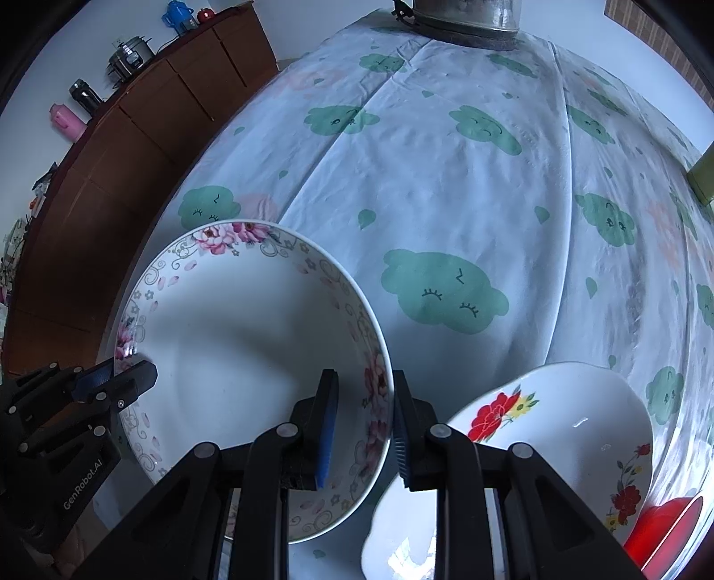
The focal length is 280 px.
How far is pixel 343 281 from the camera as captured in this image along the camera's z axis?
0.389 ft

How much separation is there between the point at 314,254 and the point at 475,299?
3.45 inches

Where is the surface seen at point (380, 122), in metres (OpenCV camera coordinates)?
(0.017, -0.148, 0.183)

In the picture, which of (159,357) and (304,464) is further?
(159,357)

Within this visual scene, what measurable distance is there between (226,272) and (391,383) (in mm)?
107

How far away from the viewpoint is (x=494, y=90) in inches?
7.20

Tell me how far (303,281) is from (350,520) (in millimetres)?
134

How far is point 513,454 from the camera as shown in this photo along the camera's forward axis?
0.063 meters

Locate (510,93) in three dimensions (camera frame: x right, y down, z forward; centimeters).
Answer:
(15.1, -21.3, 18.0)

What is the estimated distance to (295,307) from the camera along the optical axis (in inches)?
5.43

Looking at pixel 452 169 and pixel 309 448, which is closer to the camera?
pixel 309 448

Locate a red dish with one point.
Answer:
(665, 526)

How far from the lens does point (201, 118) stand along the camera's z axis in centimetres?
127.2

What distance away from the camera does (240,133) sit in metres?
0.206

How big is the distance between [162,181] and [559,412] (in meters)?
1.971

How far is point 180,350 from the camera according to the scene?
0.482ft

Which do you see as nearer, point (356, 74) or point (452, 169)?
point (452, 169)

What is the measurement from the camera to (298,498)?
11.6cm
